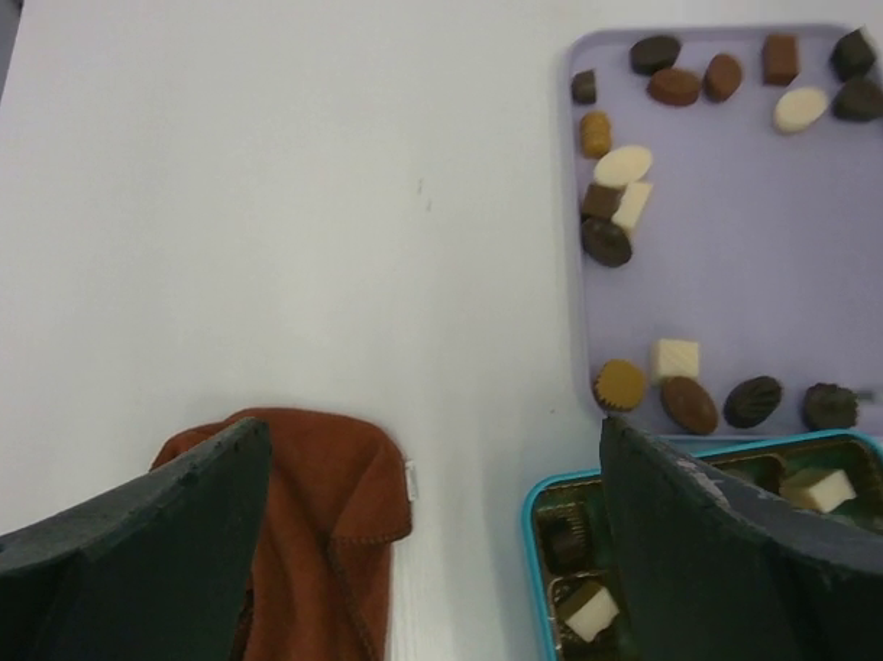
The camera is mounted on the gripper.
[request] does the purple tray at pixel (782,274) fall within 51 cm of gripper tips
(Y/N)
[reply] Y.
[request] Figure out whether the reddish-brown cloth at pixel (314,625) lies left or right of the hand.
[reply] left
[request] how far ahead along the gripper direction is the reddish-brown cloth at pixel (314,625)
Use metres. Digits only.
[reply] 0.012
